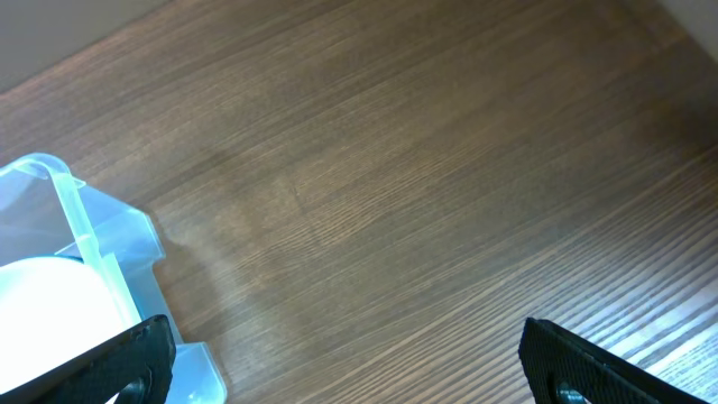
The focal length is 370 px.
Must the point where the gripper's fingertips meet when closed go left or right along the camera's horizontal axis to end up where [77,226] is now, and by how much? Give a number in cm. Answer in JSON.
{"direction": "left", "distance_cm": 21.2}

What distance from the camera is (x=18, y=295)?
0.344 m

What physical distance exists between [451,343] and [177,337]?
283 mm

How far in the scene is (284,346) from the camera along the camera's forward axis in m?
0.374

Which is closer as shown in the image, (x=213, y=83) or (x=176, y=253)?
(x=176, y=253)

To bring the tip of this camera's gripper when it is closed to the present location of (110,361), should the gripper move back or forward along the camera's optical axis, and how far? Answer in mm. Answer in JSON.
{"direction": "back", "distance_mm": 25}

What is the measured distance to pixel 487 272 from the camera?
1.239ft

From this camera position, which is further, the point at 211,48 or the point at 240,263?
the point at 211,48

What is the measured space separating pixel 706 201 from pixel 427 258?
11.78 inches

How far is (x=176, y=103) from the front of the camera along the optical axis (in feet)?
1.448

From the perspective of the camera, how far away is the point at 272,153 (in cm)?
42.0

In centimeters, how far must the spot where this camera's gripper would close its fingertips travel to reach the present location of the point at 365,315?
29.3

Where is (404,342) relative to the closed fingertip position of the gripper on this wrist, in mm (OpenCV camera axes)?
(49, 109, 273)

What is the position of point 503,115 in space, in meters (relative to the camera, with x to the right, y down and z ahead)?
(0.168, -0.098, 0.414)

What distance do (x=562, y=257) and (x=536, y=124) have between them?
5.90 inches

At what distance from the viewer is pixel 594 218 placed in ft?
1.257

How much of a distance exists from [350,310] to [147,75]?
379 millimetres

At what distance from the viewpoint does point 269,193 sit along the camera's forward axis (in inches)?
16.14

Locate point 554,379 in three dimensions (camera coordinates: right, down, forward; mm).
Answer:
(45, 40, 81)

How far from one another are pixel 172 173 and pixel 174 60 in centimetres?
15.0

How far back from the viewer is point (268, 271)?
391 millimetres

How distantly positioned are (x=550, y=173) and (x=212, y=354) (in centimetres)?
40.9

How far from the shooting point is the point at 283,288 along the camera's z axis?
15.22 inches

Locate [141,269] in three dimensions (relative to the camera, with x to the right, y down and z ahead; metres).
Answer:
(-0.231, 0.075, 0.391)
